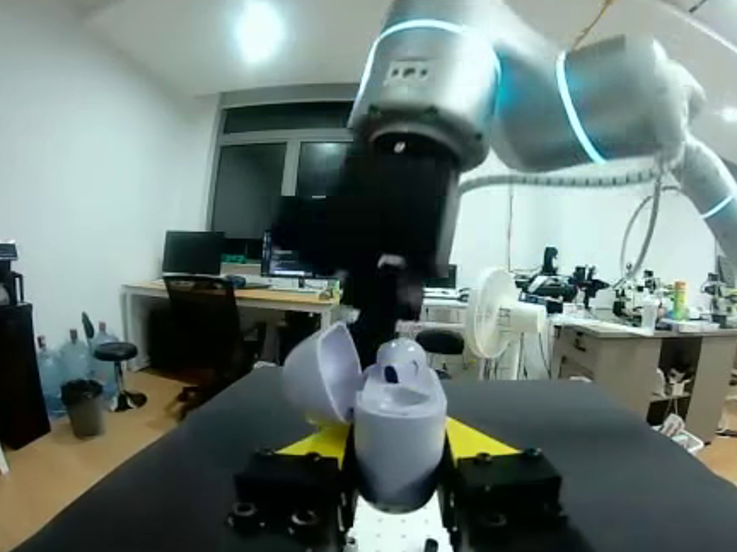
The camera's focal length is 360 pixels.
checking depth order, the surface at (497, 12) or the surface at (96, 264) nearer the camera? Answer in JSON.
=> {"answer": "surface at (497, 12)"}
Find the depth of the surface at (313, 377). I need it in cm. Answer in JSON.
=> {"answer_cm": 10}
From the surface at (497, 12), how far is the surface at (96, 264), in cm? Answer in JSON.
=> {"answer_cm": 268}
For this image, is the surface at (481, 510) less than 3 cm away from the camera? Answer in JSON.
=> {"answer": false}
